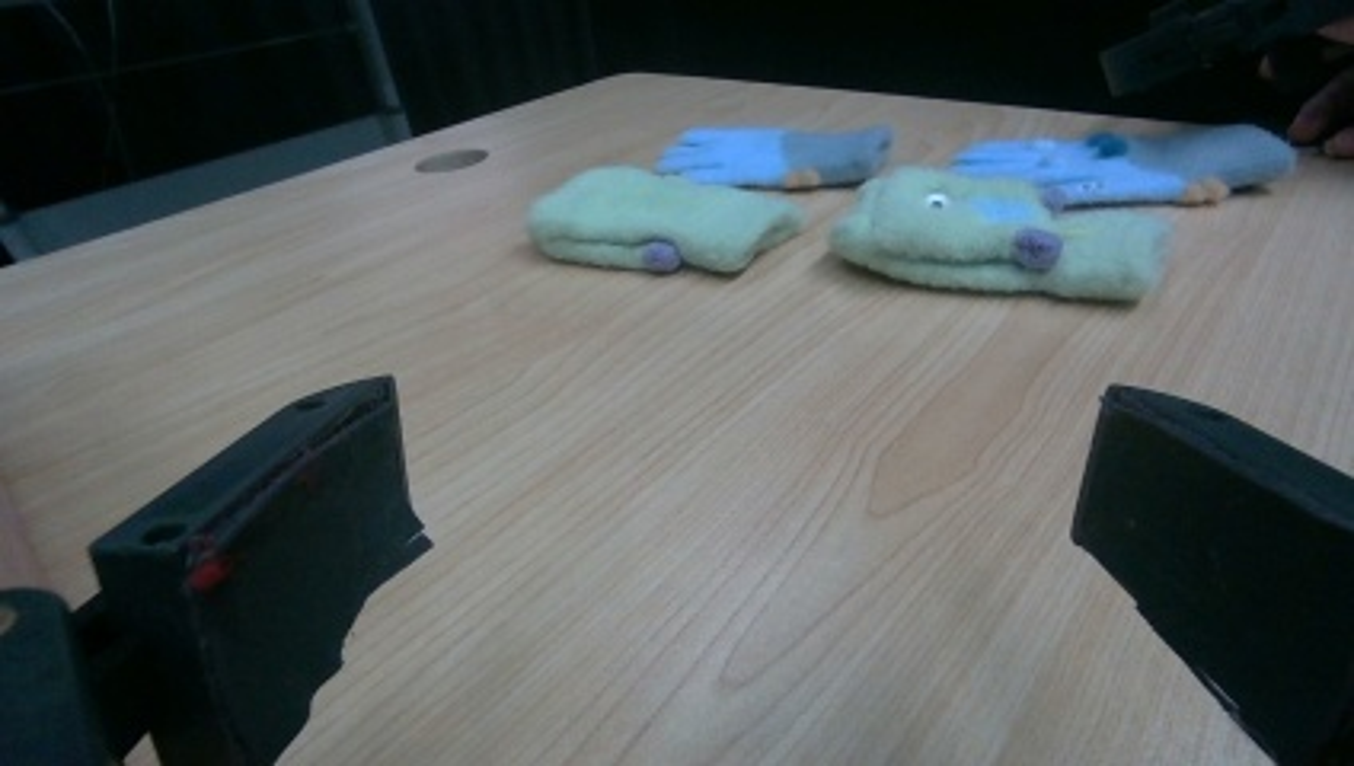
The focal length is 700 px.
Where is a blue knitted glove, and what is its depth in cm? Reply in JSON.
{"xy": [774, 157], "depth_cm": 37.8}
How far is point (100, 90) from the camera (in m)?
1.33
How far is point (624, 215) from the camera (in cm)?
30.2
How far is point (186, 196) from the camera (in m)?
1.44
